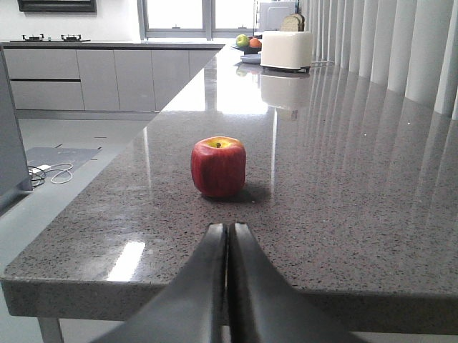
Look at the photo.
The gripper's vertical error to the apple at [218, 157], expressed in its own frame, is 0.070 m down.
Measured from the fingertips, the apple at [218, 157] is 0.281 m away.
